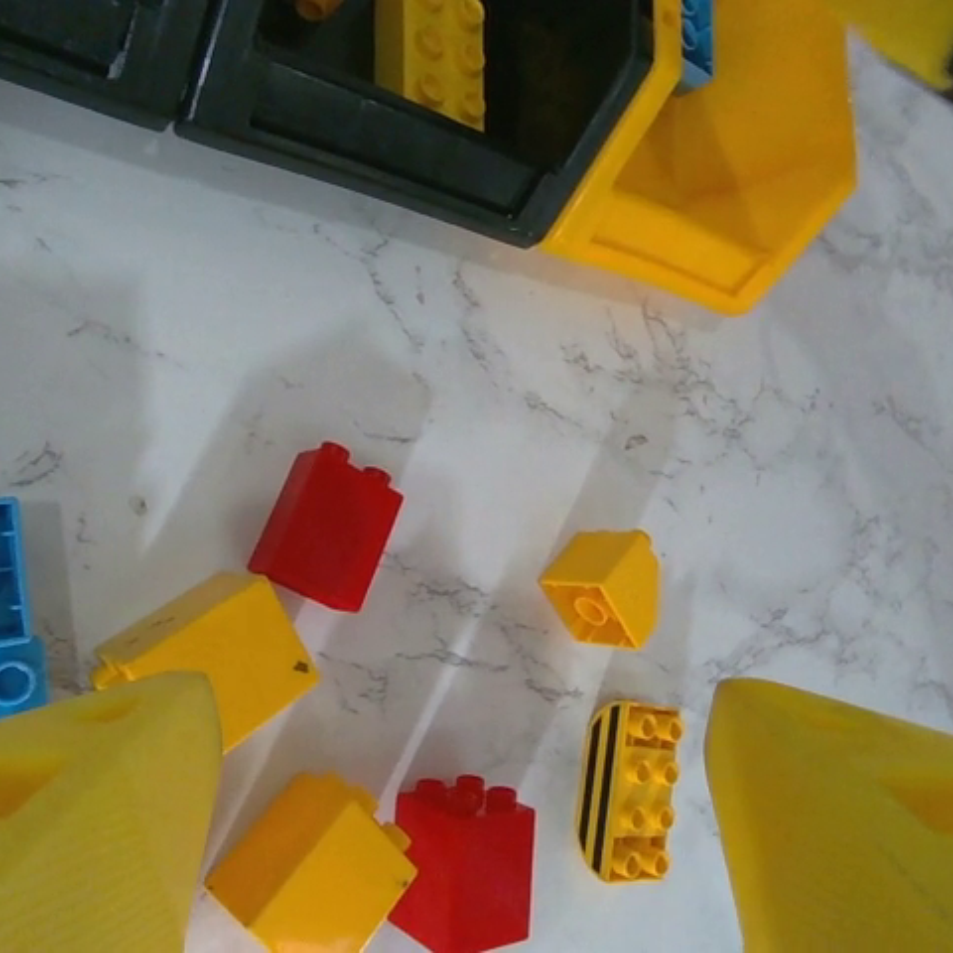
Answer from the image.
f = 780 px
Relative to the gripper, how far over to the left or right is the yellow brick at pixel <429, 40>?

1.3 centimetres left

How far ahead, along the approach direction, is the yellow brick at pixel <429, 40> from the gripper fingers?

21.4 centimetres

Determine, in the wrist camera frame, whether the TCP must shift up or down to point straight at the yellow brick at pixel <429, 40>.

up

